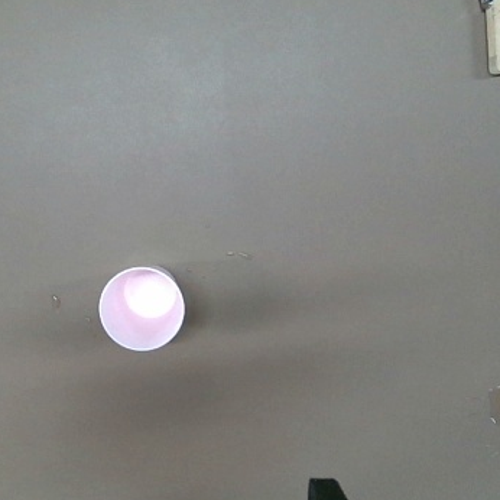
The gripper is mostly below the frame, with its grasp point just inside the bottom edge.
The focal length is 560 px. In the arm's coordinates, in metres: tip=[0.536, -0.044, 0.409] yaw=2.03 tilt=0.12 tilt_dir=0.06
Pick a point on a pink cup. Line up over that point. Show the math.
Pink cup: at (142, 309)
Going straight down, the gripper lands at: (190, 259)
Error right in the image ≈ -0.049 m
Error up in the image ≈ -0.050 m
Image right, in the arm's axes = (cos(yaw), sin(yaw)) = (cos(2.03), sin(2.03)) = (-0.443, 0.896)
Image up, in the arm's axes = (-sin(yaw), cos(yaw)) = (-0.896, -0.443)
Move = error right · image right + error up · image up = -0.049 · (-0.443, 0.896) + (-0.050) · (-0.896, -0.443) = (0.067, -0.022) m
Goal = tip + move = (0.536, -0.044) + (0.067, -0.022) = (0.603, -0.066) m
Length of the move = √(0.067² + (-0.022)²) = 0.071 m
Lined up before moving (within 0.02 m)? 0.071 ≥ 0.02, so no
